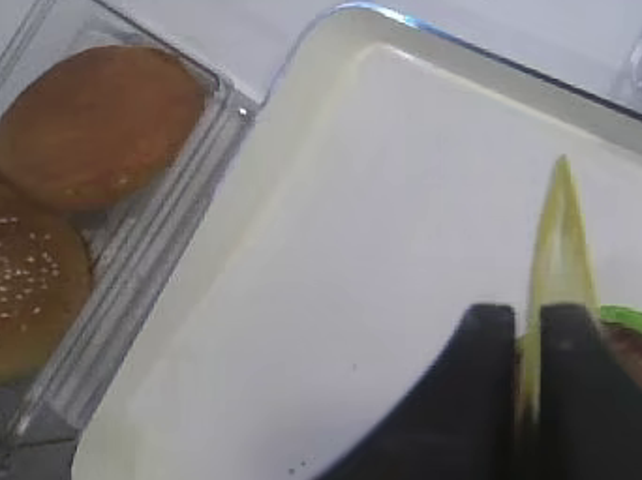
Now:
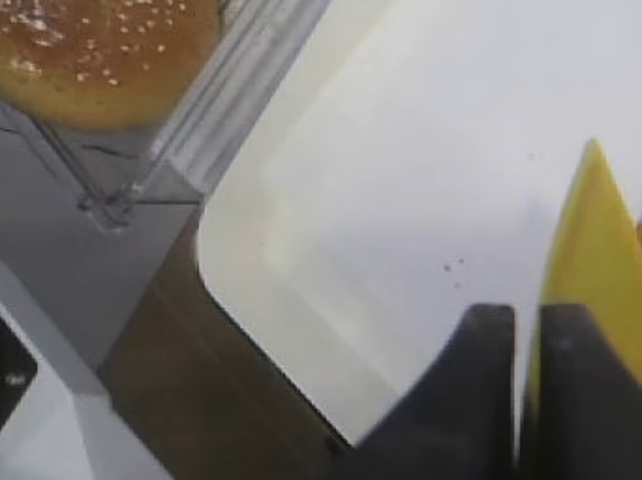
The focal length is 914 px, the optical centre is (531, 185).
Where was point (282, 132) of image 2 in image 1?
[146, 368]
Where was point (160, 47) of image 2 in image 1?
[36, 309]
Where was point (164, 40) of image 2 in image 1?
[39, 303]
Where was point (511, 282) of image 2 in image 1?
hidden
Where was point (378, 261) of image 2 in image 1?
[234, 473]
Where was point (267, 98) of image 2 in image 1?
[132, 341]
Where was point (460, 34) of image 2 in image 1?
[293, 271]
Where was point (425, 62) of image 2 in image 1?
[265, 297]
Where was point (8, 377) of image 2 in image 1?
out of view
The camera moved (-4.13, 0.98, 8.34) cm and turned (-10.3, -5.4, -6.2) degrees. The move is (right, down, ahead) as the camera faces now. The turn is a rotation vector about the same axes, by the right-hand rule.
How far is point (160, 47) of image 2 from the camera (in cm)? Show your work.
Match in image 1: (36, 309)
Lens distortion: small
Without the rotation = (36, 309) rotated by (10.3, 5.4, 6.2) degrees = (142, 95)
Shift in y = 95 - 47 = 48 px
Pixels from centre = 95 - 185 = -90 px
Depth = (focal length × move down - pixels from centre × move ahead) / shift = (914 × 0.98 - (-90) × 8.34) / 48 = (895.72 - (-750.6)) / 48 = 1646.32 / 48 = 34.3 cm
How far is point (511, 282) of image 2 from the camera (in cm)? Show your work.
Match in image 1: hidden, so can't triangulate
Depth by eye ≈ 31.2 cm
